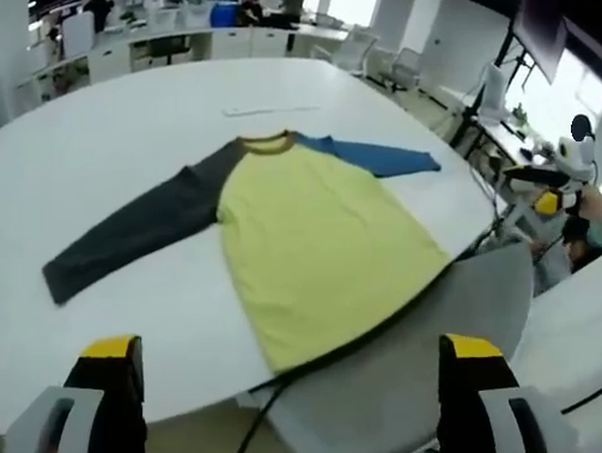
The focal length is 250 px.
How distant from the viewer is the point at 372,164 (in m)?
0.57

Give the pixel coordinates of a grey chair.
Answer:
[411, 369]

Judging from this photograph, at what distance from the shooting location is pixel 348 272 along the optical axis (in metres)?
0.37

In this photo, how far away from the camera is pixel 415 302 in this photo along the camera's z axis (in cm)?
37.5

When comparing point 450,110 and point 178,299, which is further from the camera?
point 450,110

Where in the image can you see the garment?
(303, 237)

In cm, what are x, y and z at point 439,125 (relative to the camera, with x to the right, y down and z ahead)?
(146.7, -106.3, 223.4)

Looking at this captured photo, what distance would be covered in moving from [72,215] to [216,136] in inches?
13.92

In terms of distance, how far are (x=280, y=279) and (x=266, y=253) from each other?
0.04 metres

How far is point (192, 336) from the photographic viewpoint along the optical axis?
264 mm

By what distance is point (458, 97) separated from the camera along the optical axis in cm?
181.2

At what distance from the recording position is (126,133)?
0.48m

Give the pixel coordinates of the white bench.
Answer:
[40, 201]

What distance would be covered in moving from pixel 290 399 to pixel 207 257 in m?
0.22

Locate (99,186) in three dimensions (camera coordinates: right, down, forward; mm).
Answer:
(-384, -80, 371)

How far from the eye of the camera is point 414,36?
10.190 ft

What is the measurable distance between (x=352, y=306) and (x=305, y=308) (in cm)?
6.7

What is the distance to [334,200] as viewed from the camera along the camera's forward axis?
45.9 centimetres

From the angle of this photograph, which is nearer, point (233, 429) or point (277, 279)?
point (233, 429)

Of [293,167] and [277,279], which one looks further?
[293,167]
